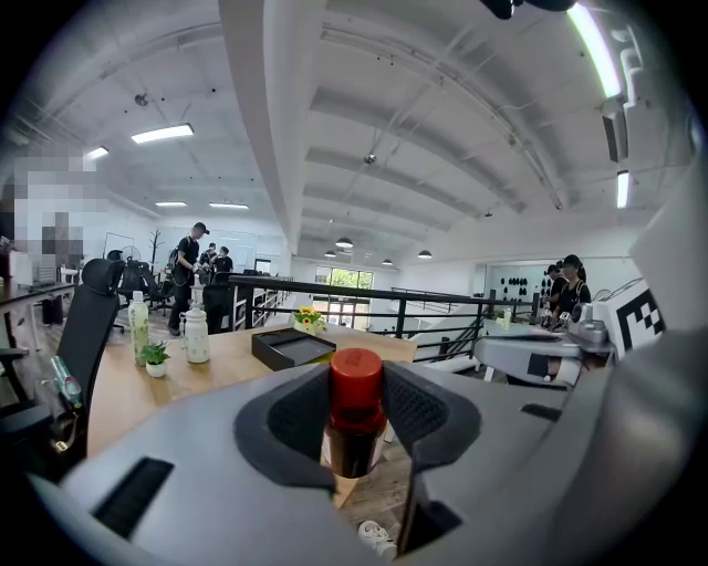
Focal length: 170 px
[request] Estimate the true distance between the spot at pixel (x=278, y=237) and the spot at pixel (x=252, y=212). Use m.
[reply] 1.132 meters
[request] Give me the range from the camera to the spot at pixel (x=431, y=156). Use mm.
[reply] 2673 millimeters
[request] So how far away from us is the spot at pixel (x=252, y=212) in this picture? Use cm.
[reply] 453.1 centimeters
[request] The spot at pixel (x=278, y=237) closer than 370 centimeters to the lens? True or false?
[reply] false
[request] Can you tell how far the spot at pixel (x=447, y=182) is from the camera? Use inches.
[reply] 134.4 inches
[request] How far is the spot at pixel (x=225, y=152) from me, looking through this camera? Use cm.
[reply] 253.6 centimeters
